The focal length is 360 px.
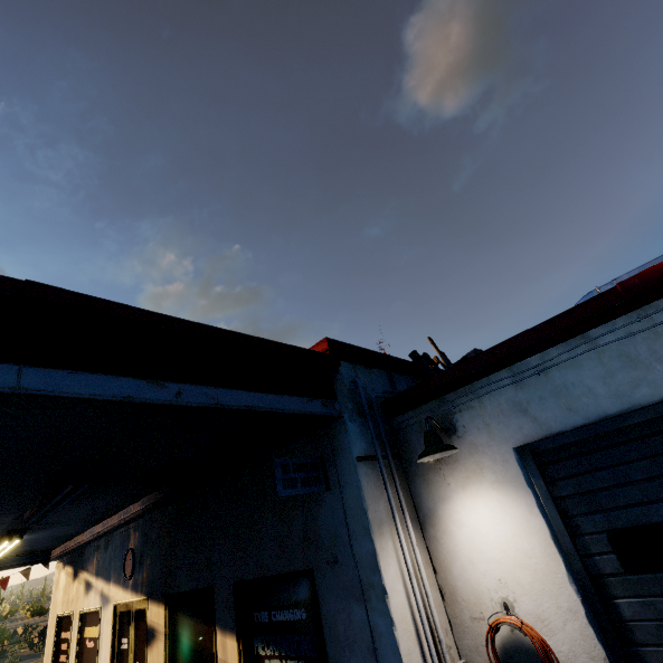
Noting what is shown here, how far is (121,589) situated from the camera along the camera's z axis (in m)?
7.62

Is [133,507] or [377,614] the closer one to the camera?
[377,614]

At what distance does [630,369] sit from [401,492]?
258 cm

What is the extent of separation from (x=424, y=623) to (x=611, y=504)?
6.79ft

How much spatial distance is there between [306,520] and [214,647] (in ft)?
8.79

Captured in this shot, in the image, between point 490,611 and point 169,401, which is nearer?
point 169,401

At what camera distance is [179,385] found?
2991mm

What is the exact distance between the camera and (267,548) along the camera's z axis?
4.68m

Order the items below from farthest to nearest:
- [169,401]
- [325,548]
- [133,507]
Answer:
[133,507] > [325,548] > [169,401]

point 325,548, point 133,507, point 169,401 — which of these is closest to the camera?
point 169,401

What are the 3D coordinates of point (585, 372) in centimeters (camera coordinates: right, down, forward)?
(244, 41, 342)

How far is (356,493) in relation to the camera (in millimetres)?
3889

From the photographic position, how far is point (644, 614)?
2.90 m

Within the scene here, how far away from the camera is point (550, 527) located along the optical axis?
3.37 meters

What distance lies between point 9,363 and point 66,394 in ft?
1.18

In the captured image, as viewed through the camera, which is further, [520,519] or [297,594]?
[297,594]

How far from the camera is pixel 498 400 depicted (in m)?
3.92

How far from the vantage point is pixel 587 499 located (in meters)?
3.32

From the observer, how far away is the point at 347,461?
13.4 ft

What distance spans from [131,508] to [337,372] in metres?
6.30

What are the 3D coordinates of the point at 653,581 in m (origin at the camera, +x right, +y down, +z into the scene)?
(2.67, 2.09, 2.90)

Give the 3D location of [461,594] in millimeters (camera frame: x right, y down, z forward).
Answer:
(1387, 2823, 3744)

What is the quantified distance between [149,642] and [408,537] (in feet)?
19.0
